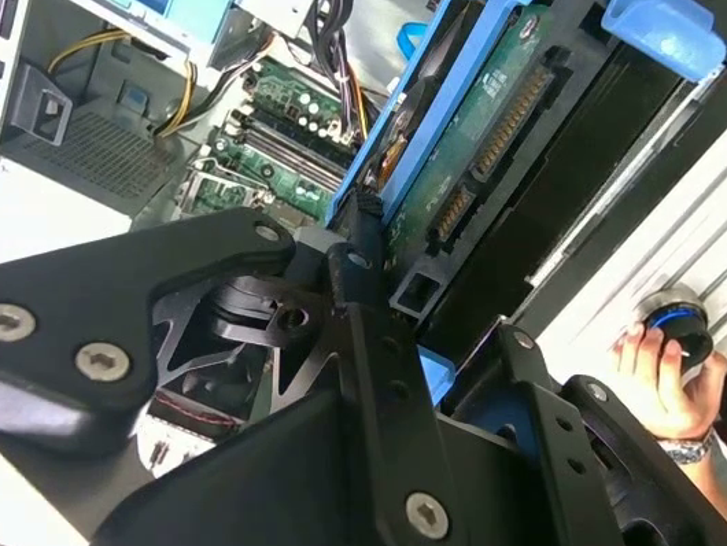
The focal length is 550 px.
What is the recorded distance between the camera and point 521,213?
0.401 ft

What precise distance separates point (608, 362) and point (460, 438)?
0.547 meters

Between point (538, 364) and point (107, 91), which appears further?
point (107, 91)

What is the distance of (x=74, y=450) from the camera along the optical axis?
0.206ft

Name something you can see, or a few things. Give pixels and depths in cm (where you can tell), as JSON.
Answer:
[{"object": "disk", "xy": [487, 144]}, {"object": "round knob", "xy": [681, 327], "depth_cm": 50.5}, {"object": "blue bracket", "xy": [652, 15], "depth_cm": 9.9}]

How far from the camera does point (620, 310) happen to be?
21.47 inches

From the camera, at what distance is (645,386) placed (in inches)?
20.60

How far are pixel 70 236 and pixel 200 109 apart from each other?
0.496 ft

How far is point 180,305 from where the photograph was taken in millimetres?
91

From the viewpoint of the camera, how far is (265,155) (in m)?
0.456

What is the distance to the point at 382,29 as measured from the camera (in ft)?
1.383

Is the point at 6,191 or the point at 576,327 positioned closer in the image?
the point at 6,191

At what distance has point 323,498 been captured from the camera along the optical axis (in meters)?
0.066

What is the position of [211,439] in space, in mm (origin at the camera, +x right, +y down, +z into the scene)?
(-115, 127, 413)

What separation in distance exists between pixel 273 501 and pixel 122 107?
45.6 centimetres

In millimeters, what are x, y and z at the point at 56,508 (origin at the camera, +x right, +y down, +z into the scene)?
(-33, 25, 58)

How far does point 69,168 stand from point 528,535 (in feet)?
1.155

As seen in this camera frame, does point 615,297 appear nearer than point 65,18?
No
